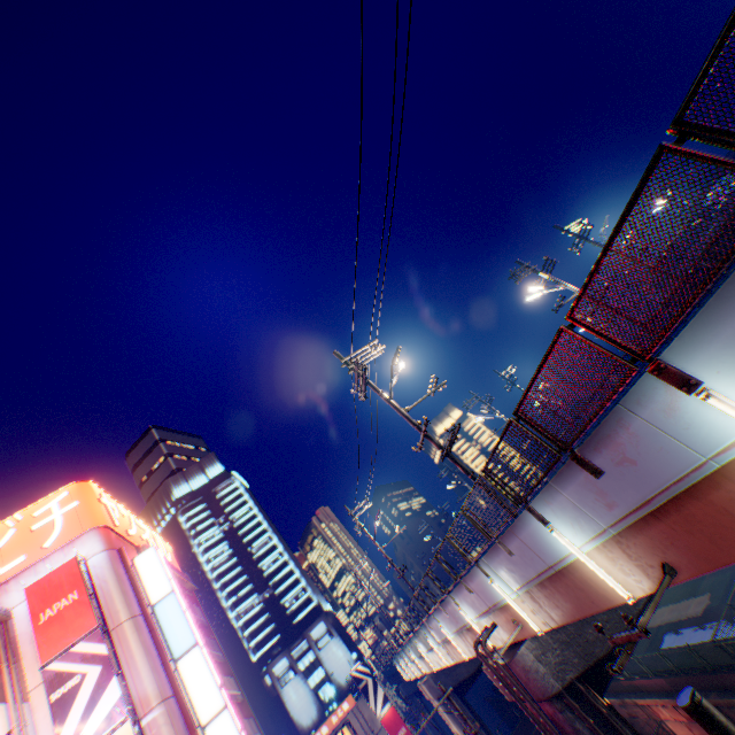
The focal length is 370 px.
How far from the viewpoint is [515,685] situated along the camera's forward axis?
496 inches

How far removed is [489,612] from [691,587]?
82.3 ft

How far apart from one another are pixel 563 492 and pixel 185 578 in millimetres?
35163

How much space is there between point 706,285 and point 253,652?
7814 centimetres

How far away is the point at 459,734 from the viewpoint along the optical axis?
27.6m

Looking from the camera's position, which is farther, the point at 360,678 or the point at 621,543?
the point at 360,678

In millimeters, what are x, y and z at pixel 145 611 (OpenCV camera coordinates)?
(-12670, 13914, 20953)

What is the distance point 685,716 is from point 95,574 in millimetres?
34792

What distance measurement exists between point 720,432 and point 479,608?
1269 cm

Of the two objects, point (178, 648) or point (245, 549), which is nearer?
point (178, 648)

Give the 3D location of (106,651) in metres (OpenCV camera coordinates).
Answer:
(-13.01, 14.15, 18.30)

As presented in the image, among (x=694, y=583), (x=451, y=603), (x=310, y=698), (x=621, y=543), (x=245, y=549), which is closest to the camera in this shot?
(x=621, y=543)

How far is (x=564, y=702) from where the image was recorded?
11.9 metres

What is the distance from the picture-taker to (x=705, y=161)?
11.9 feet

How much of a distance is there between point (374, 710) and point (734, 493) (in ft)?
149

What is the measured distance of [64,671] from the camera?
58.3 feet

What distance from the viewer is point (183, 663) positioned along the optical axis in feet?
66.0

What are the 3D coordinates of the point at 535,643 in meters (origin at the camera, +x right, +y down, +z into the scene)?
(5.73, 9.40, 12.51)

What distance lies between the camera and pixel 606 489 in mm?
6691

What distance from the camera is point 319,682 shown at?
193 feet

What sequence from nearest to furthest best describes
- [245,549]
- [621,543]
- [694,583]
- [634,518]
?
[634,518] → [621,543] → [694,583] → [245,549]

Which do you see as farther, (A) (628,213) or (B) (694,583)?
(B) (694,583)

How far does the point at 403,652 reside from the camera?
33969 millimetres
